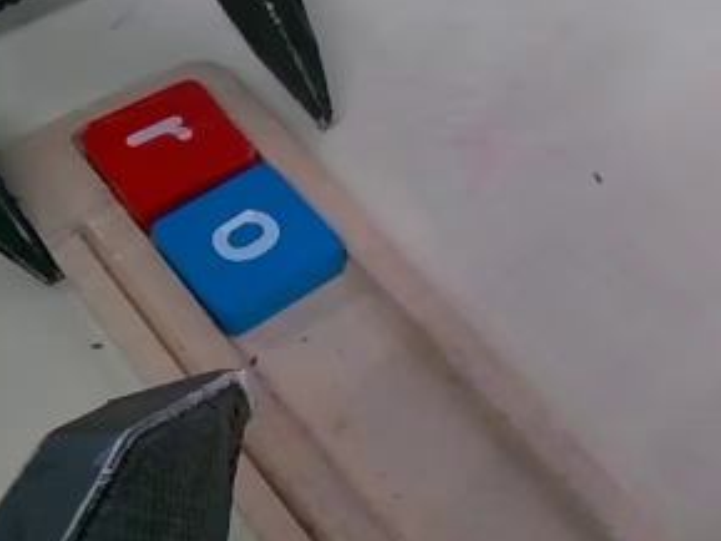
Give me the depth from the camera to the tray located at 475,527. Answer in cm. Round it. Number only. 19
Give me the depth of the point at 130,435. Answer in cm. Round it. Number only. 8
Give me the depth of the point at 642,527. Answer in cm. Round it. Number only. 19
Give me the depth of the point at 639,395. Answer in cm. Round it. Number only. 20
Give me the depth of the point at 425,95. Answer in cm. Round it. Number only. 26
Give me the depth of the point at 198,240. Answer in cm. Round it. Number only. 23
